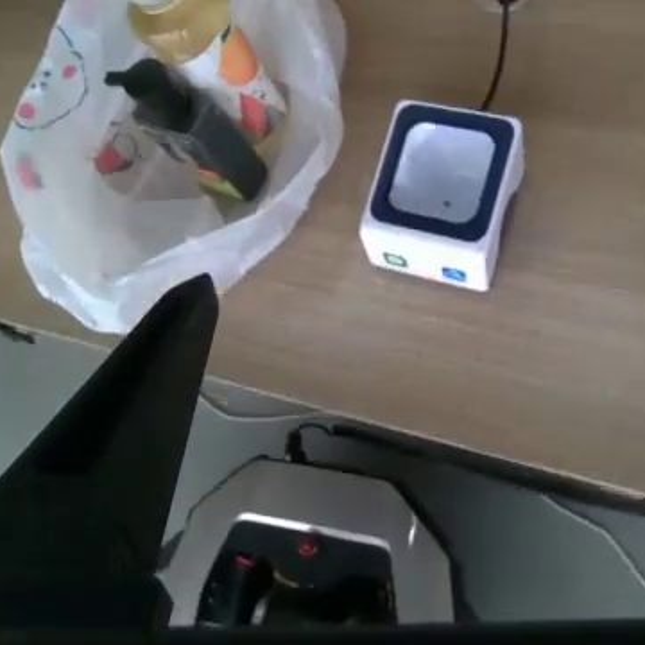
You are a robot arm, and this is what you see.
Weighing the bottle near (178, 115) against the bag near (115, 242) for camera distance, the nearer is the bottle.
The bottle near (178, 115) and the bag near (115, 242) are 0.124 m apart.
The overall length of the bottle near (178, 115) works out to 0.130 m.
